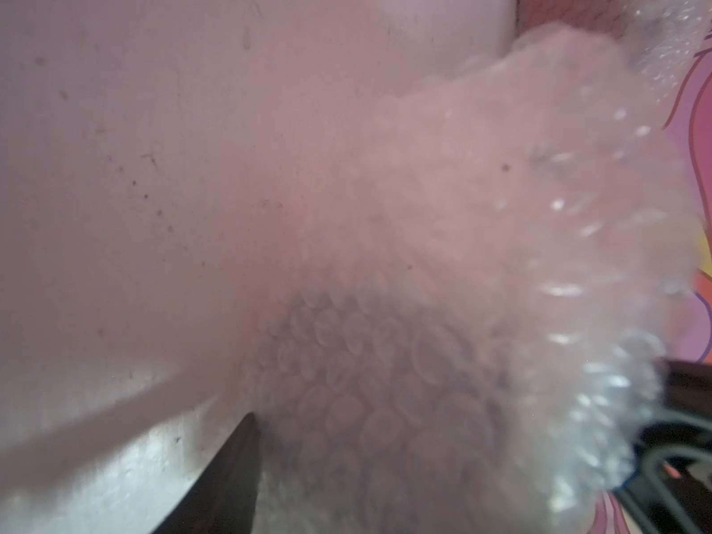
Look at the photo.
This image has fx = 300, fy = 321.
As far as I can tell, the spot at pixel <160, 272> is 80 millimeters from the camera.
The distance from the camera to the spot at pixel <115, 362> is 77 millimeters.
The camera is separated from the spot at pixel <454, 477> by 62 millimeters.
